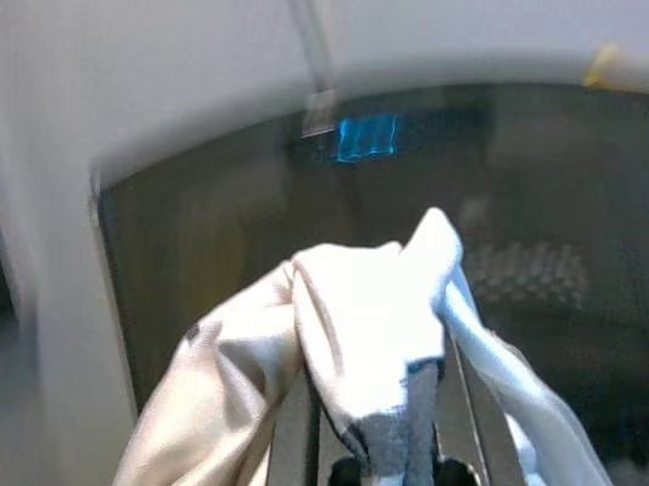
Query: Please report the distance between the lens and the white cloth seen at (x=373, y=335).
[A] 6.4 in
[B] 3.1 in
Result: [B] 3.1 in
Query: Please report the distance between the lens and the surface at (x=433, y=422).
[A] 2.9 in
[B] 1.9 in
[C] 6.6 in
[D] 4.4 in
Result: [A] 2.9 in
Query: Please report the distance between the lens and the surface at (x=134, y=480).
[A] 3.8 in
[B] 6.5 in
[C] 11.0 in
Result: [A] 3.8 in
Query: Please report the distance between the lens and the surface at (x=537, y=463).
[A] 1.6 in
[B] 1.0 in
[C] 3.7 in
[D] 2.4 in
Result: [C] 3.7 in
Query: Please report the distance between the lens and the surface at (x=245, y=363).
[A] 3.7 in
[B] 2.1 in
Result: [A] 3.7 in
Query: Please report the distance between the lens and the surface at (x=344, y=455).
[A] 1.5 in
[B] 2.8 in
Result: [B] 2.8 in
